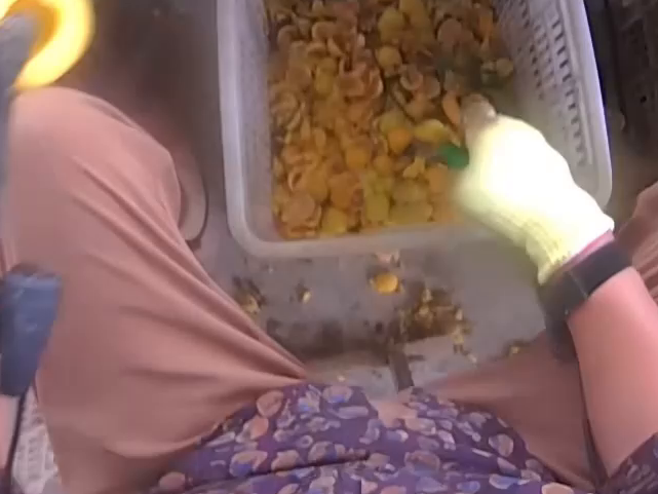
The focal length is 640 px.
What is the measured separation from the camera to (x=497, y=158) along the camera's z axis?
43.6 cm

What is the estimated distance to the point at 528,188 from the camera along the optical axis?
42.0 cm

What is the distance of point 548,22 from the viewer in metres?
0.609

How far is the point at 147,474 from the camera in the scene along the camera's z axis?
40.9 cm

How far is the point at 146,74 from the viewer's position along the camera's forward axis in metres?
0.743

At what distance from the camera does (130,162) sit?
0.411 meters

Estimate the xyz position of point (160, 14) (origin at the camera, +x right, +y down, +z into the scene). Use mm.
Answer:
(-226, -316, 800)

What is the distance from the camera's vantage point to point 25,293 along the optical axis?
0.289 meters

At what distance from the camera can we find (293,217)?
73.8cm

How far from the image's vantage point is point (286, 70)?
0.782 meters
